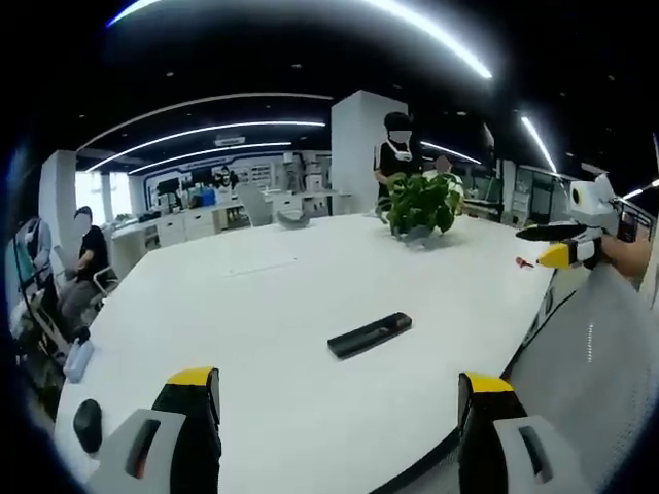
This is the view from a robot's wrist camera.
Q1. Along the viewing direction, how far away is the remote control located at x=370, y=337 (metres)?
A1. around 0.326 m

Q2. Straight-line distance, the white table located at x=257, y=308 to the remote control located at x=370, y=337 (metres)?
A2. around 0.237 m

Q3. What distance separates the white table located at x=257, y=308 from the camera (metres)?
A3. around 0.420 m

